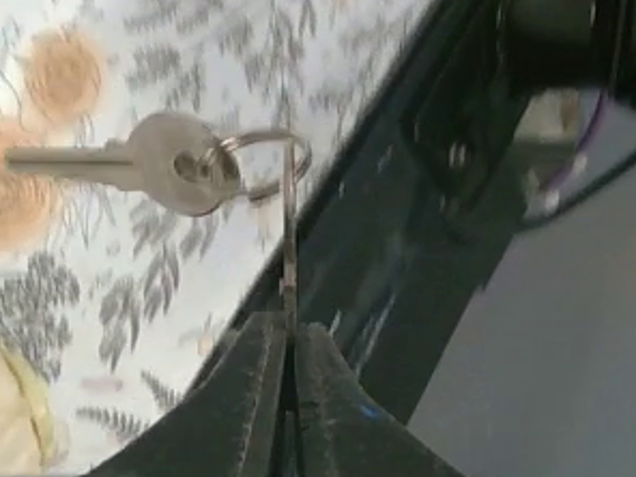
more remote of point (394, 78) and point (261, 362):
Point (394, 78)
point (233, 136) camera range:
315 mm
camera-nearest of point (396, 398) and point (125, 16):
Point (125, 16)
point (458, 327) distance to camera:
454 mm
